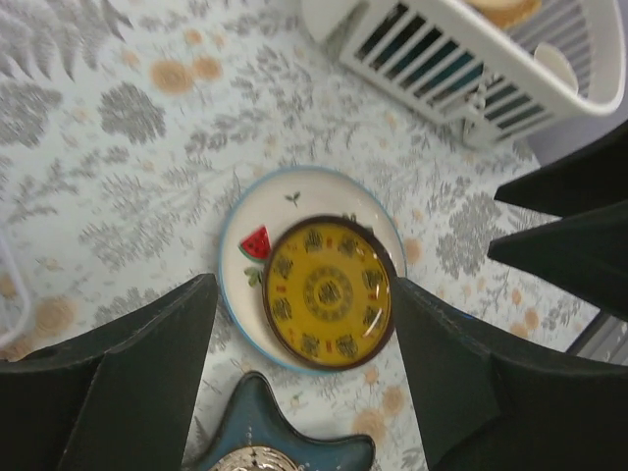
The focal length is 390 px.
Work out how far left or right the yellow plate near 329,291 is from the claw. (in m)
=> right: 0.023
Given the gripper's current pointing direction, how far ahead of the fingertips is the yellow plate near 329,291? (in m)
=> 0.123
what sideways move puts the gripper in line with the white plate near 241,285? (in m)
=> left: 0.057
How far ahead, along the approach direction, is the white plate near 241,285 from the gripper fingers? (in m)
=> 0.109
